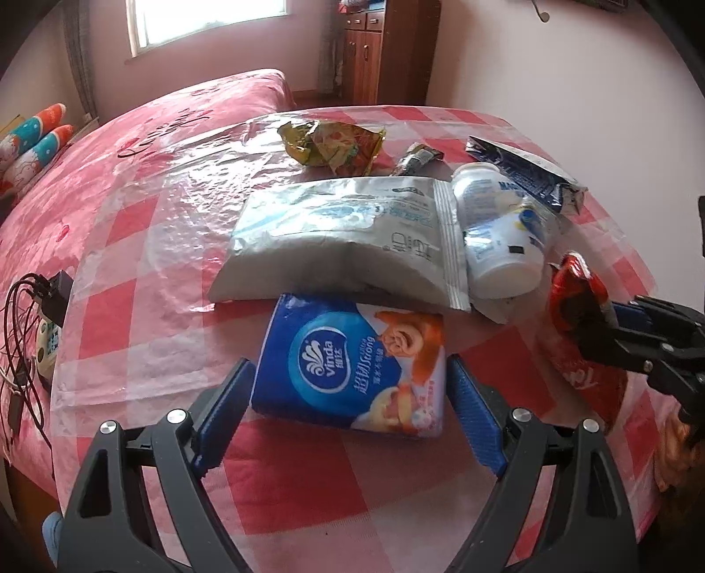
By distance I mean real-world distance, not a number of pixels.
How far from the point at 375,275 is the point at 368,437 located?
0.071 m

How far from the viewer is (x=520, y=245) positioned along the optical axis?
112 millimetres

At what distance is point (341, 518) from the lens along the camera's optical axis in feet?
0.274

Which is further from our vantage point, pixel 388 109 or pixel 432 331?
pixel 388 109

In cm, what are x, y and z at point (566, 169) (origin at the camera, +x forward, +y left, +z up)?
(58.2, -68.8, 37.4)

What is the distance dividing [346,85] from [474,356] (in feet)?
7.285

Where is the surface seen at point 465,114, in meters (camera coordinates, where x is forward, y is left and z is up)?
(0.343, -0.189, 0.282)

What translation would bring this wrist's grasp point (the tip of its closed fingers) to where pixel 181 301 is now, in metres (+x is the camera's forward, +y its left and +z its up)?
(0.011, 0.101, 0.026)

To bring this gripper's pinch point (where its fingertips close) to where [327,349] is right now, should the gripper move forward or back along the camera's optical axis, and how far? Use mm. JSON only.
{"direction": "back", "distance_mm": 30}

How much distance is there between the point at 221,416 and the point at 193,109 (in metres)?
0.964

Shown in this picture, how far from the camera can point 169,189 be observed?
0.210 m

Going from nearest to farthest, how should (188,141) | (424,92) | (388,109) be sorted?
(188,141), (388,109), (424,92)

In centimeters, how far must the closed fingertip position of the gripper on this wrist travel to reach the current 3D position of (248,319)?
5.6

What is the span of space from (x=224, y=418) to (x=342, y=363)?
0.157ft

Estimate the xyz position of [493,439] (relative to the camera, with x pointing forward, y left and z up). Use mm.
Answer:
(63, -44, -46)

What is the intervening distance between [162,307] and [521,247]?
204mm

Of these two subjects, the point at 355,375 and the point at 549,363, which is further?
the point at 549,363

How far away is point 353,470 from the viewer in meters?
0.097

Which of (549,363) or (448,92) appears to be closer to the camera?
(549,363)

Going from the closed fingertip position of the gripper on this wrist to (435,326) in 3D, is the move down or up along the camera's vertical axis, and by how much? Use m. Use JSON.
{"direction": "up", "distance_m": 0.019}

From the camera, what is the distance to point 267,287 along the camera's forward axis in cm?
12.9

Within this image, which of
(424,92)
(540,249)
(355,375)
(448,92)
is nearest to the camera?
(355,375)

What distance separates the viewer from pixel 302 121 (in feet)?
0.933

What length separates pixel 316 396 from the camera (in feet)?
0.299

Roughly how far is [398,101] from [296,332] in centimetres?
160.0

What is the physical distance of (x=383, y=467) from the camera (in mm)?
97

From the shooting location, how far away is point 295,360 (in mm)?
98
